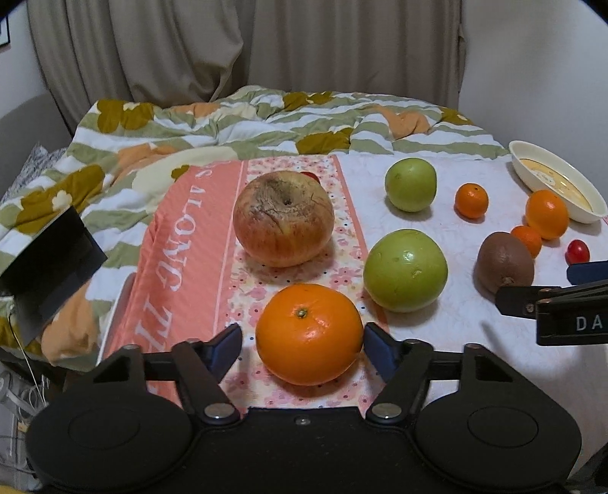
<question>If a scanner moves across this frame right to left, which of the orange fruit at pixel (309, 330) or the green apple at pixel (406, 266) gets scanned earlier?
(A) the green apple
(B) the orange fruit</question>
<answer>(A)</answer>
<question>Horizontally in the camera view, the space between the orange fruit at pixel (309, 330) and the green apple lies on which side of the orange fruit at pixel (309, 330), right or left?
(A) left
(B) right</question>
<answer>(B)</answer>
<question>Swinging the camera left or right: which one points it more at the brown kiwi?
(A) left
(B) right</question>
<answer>(B)</answer>
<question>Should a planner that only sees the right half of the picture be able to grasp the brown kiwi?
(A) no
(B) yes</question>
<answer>(B)</answer>
